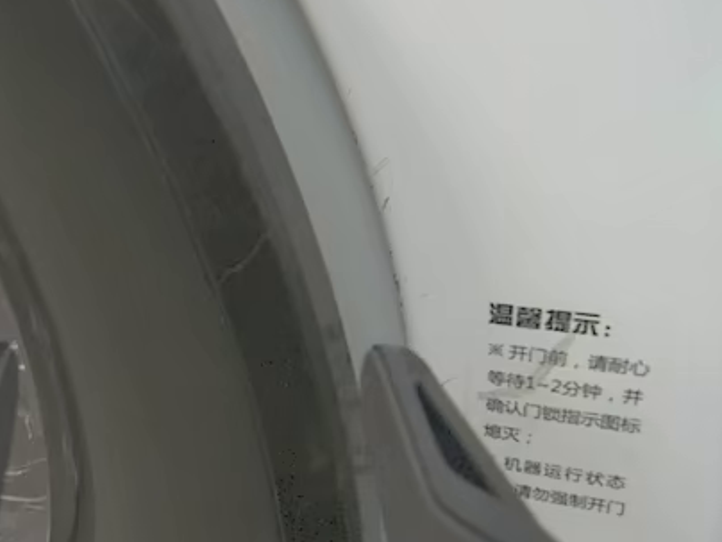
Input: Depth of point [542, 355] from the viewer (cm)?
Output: Roughly 15.8 centimeters
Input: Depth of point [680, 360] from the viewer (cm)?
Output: Roughly 15.6 centimeters
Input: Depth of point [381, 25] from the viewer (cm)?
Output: Roughly 14.4 centimeters
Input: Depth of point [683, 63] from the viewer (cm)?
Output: Roughly 14.0 centimeters
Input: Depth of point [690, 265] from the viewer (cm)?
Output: Roughly 15.1 centimeters
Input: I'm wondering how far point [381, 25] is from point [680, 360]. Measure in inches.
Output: Roughly 2.8 inches
